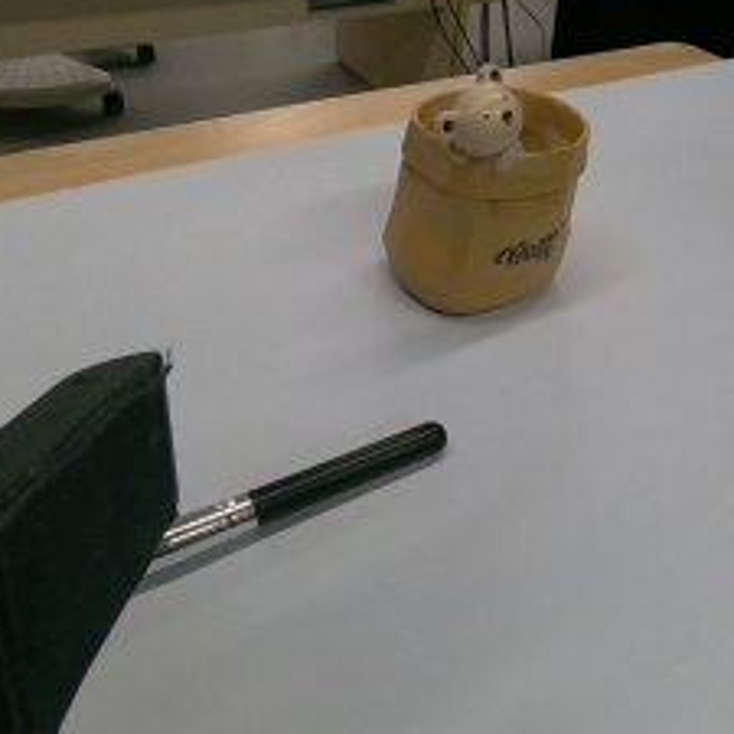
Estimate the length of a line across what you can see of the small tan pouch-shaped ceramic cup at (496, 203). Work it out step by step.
Physical size ≈ 7.6 cm
Opposite edges: (398, 182), (570, 219)
Size in the image = √((570 - 398)² + (219 - 182)²) = 176 px
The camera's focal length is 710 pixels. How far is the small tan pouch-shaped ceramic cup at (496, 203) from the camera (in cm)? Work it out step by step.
Distance = focal length × physical size / size in the image = 710 × 7.6 / 176 = 30.7 cm
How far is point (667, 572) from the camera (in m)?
0.227
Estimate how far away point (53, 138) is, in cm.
169.2
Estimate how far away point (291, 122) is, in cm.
50.2
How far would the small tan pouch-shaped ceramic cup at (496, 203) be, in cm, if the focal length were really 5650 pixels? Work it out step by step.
Distance = focal length × physical size / size in the image = 5650 × 7.6 / 176 = 244.0 cm
